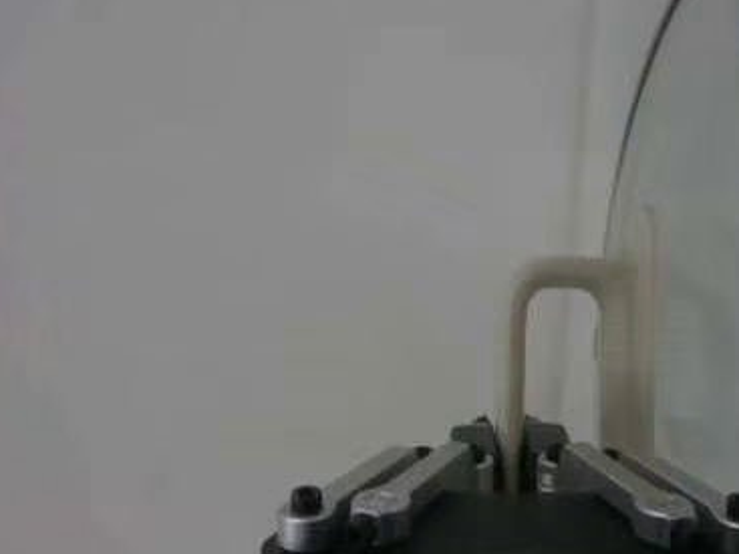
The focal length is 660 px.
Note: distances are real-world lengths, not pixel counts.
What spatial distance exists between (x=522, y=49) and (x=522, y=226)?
150mm

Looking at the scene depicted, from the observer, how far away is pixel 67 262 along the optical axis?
1.845 feet

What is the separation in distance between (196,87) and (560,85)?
298 millimetres

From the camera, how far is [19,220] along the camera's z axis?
0.56 metres

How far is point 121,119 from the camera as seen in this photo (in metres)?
0.56

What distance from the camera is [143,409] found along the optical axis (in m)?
0.57

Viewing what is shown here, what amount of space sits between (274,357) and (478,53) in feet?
0.99

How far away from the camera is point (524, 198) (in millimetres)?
550

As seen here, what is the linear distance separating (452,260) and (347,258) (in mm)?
87

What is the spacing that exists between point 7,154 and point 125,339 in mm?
167

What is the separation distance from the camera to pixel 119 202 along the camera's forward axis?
55.8 centimetres

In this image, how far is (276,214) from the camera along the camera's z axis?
556 mm

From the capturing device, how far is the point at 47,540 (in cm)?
57.8

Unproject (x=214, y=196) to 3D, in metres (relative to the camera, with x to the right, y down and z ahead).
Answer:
(-0.121, -0.065, 0.556)

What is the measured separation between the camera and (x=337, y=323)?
559mm

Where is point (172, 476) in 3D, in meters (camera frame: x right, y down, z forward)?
(-0.156, 0.161, 0.571)

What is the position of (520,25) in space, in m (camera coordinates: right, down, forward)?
(0.128, -0.213, 0.543)

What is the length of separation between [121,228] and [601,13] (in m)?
0.42
